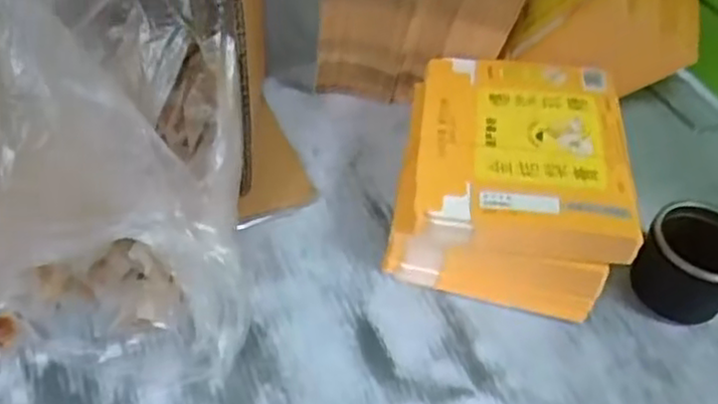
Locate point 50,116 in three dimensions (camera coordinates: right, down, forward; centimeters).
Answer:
(-14.0, -3.9, 33.4)

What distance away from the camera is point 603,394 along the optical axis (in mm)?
449

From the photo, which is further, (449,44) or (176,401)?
(449,44)

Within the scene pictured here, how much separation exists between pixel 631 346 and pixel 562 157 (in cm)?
13.0

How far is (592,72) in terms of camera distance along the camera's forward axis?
546 millimetres

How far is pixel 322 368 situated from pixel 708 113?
446mm

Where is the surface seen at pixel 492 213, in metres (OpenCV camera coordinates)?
(0.082, 0.007, 0.455)

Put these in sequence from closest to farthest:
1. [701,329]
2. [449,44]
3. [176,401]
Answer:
[176,401]
[701,329]
[449,44]

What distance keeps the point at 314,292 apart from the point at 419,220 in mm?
89

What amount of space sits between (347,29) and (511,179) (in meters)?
0.191

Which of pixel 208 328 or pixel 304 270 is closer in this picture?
pixel 208 328

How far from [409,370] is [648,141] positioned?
322 millimetres

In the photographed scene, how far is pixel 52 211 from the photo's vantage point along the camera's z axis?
13.49 inches

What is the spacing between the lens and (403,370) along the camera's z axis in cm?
45.3

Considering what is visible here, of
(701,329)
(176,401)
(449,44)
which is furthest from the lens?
(449,44)

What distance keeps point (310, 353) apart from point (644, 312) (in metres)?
0.228

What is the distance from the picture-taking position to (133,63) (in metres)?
0.388

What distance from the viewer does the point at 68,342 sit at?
445 mm

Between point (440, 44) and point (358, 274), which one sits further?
point (440, 44)

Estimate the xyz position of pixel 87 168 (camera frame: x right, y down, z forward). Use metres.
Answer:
(-0.132, -0.016, 0.357)

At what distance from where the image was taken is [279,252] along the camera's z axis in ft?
1.667

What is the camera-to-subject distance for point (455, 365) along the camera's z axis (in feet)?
1.501

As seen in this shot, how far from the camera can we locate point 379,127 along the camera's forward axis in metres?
0.607
